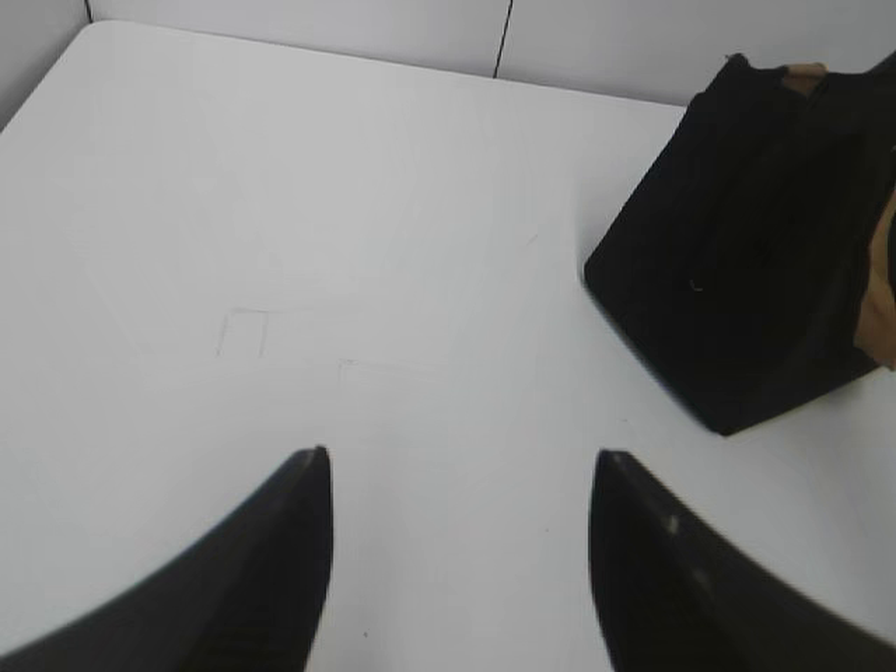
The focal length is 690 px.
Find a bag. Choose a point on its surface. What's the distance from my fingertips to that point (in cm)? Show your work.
Where the fingertips would meet: pixel (464, 502), depth: about 12.0 cm
Bag: pixel (732, 269), depth: about 39.8 cm
Forward = object depth - fingertip depth = 39.8 - 12.0 = 27.8 cm
Right of the fingertips: about 16.0 cm
Down from the fingertips: about -5.9 cm
Straight-line distance = sqrt(forward^2 + right^2 + down^2) = sqrt(27.8^2 + 16.0^2 + (-5.9)^2) = 32.6 cm
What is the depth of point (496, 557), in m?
0.365
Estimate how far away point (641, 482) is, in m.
0.103
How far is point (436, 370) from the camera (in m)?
0.444
